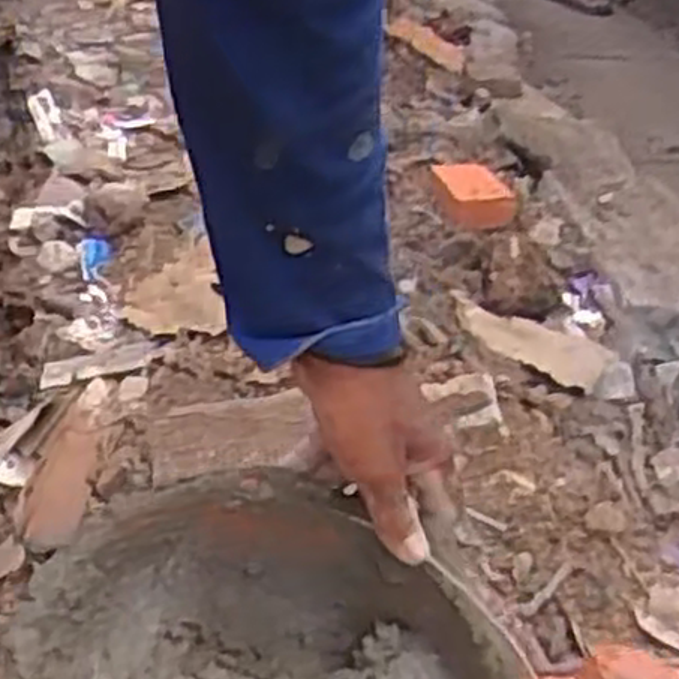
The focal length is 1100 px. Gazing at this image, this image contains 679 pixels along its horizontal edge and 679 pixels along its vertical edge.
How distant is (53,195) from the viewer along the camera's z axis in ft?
5.303

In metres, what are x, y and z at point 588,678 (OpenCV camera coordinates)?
(0.167, 0.229, 0.757)

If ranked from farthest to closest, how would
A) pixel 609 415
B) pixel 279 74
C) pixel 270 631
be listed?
pixel 609 415 > pixel 270 631 > pixel 279 74

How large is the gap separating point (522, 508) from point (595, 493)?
87mm

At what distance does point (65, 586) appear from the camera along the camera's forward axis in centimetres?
59.8

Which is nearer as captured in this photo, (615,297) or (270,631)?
(270,631)

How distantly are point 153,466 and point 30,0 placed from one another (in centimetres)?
166.6

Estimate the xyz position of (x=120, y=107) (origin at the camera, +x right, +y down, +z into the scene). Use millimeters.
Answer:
(-410, -436, 2029)

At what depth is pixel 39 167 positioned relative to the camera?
5.889 feet

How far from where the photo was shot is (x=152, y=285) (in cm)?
141.6

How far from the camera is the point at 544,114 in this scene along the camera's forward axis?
8.135 feet

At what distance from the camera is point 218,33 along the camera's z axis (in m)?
0.472

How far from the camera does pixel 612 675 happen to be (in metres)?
0.748

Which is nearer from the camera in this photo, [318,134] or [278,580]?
[318,134]

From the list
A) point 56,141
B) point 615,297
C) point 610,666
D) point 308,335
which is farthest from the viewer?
point 56,141

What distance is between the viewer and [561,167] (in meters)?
1.965

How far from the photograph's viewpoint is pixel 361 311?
556 millimetres

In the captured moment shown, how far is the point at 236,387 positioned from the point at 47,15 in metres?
1.490

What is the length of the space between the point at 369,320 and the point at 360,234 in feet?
0.157

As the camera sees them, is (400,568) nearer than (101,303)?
Yes

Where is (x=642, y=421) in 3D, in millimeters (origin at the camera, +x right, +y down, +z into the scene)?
(353, 97, 1318)

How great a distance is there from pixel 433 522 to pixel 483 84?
1921 millimetres

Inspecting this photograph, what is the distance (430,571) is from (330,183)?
0.740 ft
